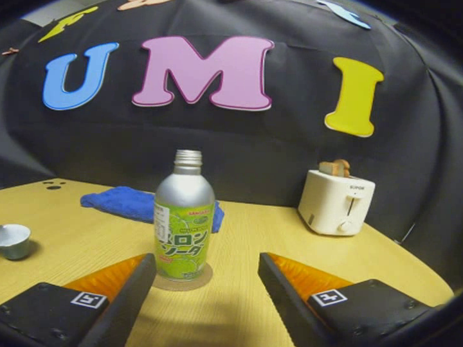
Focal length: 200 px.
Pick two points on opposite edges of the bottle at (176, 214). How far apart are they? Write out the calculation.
True size ~ 6.2 cm
Endpoints: (154, 213), (213, 217)
Apparent size = sqrt((213 - 154)**2 + (217 - 213)**2) = 59 px
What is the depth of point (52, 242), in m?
0.238
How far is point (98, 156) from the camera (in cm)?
55.1
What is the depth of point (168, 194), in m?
0.189
